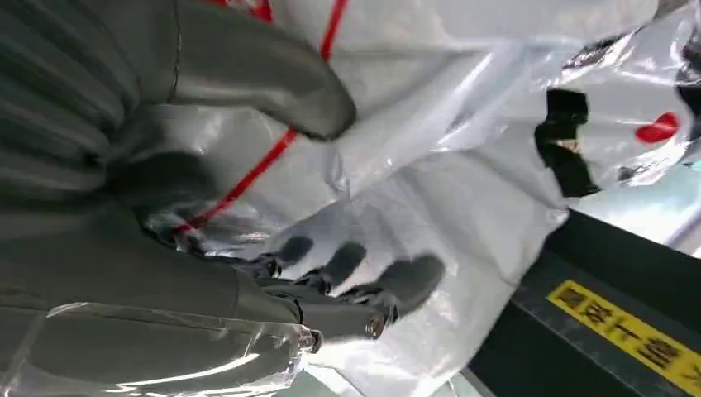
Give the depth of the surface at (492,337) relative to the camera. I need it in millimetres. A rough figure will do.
204 millimeters
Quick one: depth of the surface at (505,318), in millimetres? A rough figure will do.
210 millimeters
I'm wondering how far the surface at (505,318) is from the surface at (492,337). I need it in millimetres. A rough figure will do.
15 millimeters
